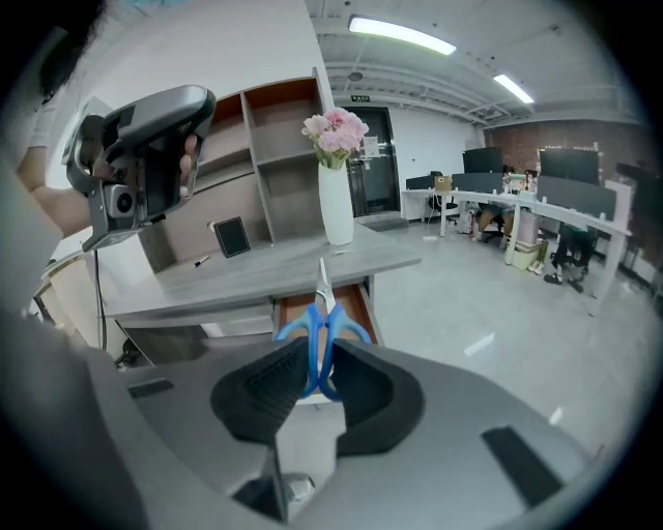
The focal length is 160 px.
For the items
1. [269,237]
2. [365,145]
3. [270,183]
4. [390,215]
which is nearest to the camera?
[270,183]

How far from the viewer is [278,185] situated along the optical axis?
0.56 metres

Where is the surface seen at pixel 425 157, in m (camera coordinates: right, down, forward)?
(2.228, -2.420, 2.766)

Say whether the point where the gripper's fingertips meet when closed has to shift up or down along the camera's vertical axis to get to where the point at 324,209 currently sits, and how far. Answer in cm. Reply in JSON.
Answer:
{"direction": "up", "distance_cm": 18.3}

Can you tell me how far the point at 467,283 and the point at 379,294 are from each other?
34.33 inches

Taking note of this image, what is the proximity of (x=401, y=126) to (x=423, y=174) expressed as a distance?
1155mm

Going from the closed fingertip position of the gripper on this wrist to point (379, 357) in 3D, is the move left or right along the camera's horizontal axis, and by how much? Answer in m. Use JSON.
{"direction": "right", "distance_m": 0.035}

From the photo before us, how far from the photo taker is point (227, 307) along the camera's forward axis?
28.1cm

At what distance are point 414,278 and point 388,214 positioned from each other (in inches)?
89.42

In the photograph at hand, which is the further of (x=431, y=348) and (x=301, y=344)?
(x=431, y=348)

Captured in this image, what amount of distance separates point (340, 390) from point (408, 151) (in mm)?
4063

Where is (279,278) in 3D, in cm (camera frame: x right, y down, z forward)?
(-8.4, 2.5, 27.2)

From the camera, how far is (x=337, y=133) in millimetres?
240

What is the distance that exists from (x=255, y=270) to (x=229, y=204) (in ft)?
1.42

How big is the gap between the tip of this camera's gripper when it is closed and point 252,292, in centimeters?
18.3

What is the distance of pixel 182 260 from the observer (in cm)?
61.6

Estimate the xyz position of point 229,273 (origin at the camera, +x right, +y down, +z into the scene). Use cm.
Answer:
(-23.2, 2.1, 33.9)

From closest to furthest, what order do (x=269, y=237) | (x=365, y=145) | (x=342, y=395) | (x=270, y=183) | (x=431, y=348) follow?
(x=342, y=395), (x=270, y=183), (x=269, y=237), (x=431, y=348), (x=365, y=145)

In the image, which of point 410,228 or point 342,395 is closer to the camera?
point 342,395

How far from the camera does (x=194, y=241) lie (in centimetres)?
60.1

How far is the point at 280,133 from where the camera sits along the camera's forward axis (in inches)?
18.93

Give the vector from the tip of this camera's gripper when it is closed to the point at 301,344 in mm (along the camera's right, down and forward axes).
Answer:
(-9, 0, -10)

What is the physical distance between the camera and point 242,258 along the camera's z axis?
0.43m

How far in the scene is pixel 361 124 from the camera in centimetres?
25.0

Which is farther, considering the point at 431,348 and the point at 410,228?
the point at 410,228

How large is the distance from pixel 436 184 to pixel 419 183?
552 mm

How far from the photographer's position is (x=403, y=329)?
918mm
